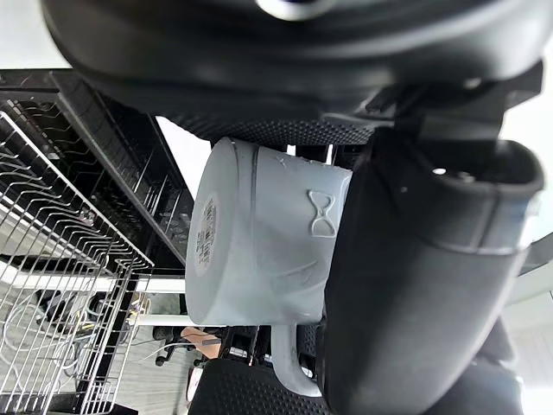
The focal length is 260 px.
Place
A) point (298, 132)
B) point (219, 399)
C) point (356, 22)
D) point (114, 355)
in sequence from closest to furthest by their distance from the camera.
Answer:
point (356, 22)
point (298, 132)
point (219, 399)
point (114, 355)

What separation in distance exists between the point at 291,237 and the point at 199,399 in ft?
0.297

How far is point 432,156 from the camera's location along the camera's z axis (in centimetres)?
4.4

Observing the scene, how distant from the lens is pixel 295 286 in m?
0.078

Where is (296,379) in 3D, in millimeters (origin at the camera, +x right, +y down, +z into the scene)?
(3, 55, 88)

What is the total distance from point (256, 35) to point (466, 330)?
0.199 feet

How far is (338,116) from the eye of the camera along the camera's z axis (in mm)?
54

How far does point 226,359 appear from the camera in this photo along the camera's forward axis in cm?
12.7

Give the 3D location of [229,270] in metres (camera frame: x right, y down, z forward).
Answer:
(-0.017, 0.014, 0.072)

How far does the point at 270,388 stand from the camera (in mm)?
119

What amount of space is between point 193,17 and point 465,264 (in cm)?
5.6

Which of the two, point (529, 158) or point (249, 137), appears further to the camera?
point (249, 137)

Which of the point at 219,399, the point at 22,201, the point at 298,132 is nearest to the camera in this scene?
the point at 298,132

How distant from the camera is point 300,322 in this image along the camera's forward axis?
0.082 meters

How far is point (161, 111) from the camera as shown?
5.5cm

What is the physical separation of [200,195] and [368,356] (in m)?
0.075

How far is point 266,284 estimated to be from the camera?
76mm

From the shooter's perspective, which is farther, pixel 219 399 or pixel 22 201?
pixel 22 201

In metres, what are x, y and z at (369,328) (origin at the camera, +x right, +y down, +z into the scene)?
(0.016, 0.022, 0.051)

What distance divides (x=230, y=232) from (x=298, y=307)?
0.103 feet

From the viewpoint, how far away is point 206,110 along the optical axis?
0.053 metres

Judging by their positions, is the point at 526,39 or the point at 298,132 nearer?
the point at 526,39

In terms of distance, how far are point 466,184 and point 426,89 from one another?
18 millimetres
